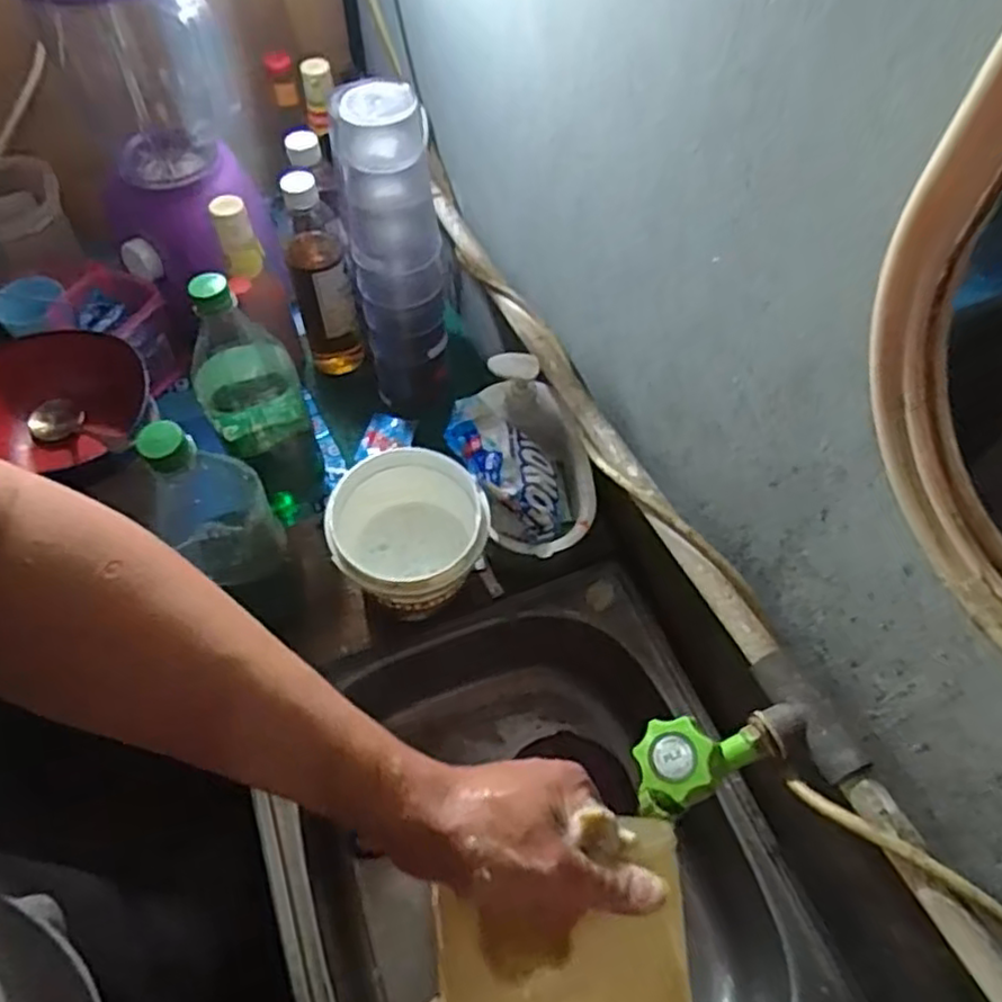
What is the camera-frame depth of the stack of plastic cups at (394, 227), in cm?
73.8
